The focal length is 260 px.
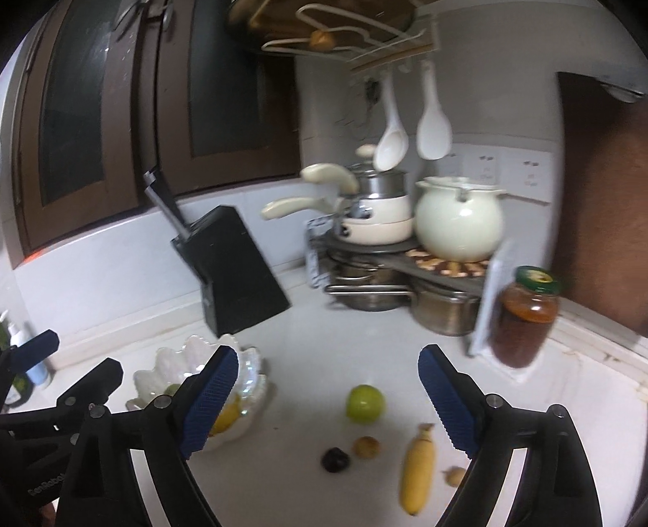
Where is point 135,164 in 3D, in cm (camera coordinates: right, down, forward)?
(-37.5, -20.3, 38.5)

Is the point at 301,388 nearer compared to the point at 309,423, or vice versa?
the point at 309,423

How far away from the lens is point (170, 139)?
1.439 ft

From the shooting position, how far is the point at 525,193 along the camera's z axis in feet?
1.131

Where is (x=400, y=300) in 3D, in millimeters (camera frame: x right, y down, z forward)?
(156, 75, 502)

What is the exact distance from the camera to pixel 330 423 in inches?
10.80

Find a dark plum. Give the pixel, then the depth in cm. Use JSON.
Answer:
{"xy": [335, 459], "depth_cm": 20.7}

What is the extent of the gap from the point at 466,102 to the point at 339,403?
1.893ft

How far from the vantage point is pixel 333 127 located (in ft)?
1.874

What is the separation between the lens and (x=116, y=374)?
0.336ft

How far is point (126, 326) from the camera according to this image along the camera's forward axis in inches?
16.34

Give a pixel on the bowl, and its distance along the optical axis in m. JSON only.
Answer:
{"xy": [249, 373], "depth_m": 0.309}

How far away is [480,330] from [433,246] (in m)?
0.155

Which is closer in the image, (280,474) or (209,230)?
(280,474)

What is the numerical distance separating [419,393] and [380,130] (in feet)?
1.573

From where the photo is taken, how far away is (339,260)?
509mm

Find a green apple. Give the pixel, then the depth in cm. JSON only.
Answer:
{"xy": [364, 403], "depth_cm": 25.8}

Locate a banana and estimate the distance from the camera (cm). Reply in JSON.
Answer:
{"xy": [417, 470], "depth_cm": 18.0}

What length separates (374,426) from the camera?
264mm

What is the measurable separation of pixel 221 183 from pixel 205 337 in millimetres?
340

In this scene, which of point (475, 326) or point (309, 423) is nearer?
point (309, 423)
